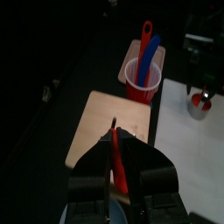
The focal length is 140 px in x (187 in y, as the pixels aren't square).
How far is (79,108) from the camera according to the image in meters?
0.421

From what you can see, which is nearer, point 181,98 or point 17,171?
point 17,171

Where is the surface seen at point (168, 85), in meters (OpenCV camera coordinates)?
(0.188, -0.067, 0.455)

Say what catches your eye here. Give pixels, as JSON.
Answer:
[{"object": "red knife", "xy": [146, 39]}]

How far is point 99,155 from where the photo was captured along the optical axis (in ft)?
0.298

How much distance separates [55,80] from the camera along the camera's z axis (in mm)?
446

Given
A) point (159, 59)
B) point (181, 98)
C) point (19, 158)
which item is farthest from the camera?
point (159, 59)

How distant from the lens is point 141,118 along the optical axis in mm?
296

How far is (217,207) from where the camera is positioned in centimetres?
29.4

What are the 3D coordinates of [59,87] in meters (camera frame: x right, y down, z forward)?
(-0.175, -0.061, 0.458)

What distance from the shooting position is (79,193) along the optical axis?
2.73 inches

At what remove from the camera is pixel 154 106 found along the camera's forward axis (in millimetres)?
417

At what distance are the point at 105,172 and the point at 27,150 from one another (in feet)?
1.199

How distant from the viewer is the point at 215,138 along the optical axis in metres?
0.366

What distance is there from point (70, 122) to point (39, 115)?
9.5 cm

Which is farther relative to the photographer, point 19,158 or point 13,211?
point 19,158

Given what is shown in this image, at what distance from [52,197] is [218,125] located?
18.04 inches

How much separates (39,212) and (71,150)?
0.139 m
